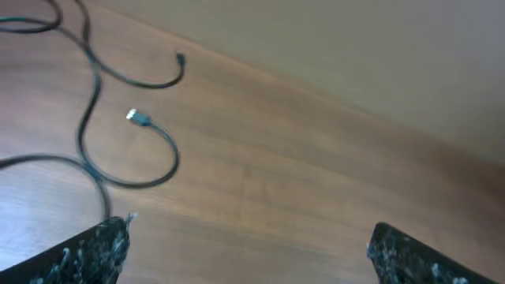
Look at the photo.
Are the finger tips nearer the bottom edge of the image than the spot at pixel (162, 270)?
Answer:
No
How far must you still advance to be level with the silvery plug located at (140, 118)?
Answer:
Roughly 26.8 centimetres
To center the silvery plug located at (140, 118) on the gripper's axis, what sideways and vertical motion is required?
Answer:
Left: 16.0 centimetres; down: 5.6 centimetres
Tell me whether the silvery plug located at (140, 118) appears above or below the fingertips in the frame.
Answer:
Above
